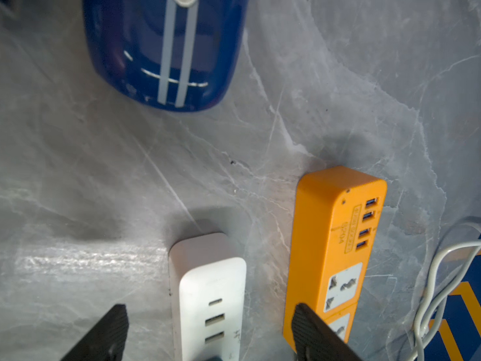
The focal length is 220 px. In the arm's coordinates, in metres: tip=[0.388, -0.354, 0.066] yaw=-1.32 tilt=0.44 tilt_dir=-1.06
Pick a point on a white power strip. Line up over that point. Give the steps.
White power strip: at (207, 269)
Going straight down, the gripper lands at: (194, 281)
Error right in the picture ≈ 0.008 m
Error up in the picture ≈ 0.005 m
Picture right, in the arm's axes = (cos(yaw), sin(yaw)) = (cos(-1.32), sin(-1.32)) = (0.248, -0.969)
Picture up, in the arm's axes = (-sin(yaw), cos(yaw)) = (0.969, 0.248)
Move = error right · picture right + error up · picture up = 0.008 · (0.248, -0.969) + 0.005 · (0.969, 0.248) = (0.007, -0.007) m
Goal = tip + move = (0.388, -0.354) + (0.007, -0.007) = (0.395, -0.361) m
Length of the move = √(0.007² + (-0.007)²) = 0.010 m
Lined up before moving (within 0.02 m)? 0.010 < 0.02, so yes
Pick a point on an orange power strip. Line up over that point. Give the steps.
Orange power strip: at (341, 196)
Going straight down, the gripper lands at: (194, 281)
Error right in the picture ≈ 0.091 m
Error up in the picture ≈ 0.032 m
Picture right, in the arm's axes = (cos(yaw), sin(yaw)) = (cos(-1.32), sin(-1.32)) = (0.248, -0.969)
Picture up, in the arm's axes = (-sin(yaw), cos(yaw)) = (0.969, 0.248)
Move = error right · picture right + error up · picture up = 0.091 · (0.248, -0.969) + 0.032 · (0.969, 0.248) = (0.054, -0.080) m
Goal = tip + move = (0.388, -0.354) + (0.054, -0.080) = (0.442, -0.434) m
Length of the move = √(0.054² + (-0.080)²) = 0.097 m
Lined up before moving (within 0.02 m)? 0.097 ≥ 0.02, so no
